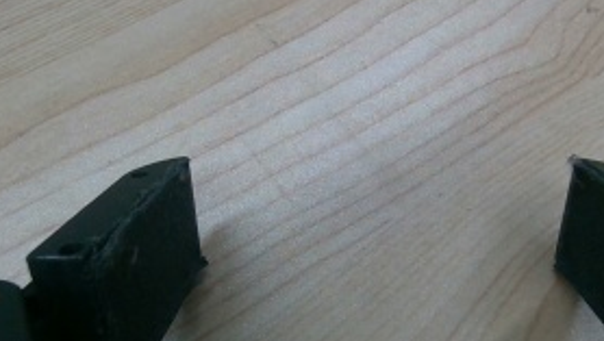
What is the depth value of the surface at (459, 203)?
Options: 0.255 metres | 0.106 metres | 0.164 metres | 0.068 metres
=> 0.106 metres
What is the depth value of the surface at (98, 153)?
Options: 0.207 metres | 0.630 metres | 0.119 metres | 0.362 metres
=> 0.119 metres
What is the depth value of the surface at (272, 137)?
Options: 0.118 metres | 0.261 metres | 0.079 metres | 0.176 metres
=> 0.118 metres
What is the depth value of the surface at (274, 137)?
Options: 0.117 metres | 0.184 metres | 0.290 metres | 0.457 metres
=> 0.117 metres
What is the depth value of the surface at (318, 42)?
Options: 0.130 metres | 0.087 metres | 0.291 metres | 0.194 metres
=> 0.130 metres
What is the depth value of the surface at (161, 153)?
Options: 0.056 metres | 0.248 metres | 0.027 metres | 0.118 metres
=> 0.118 metres
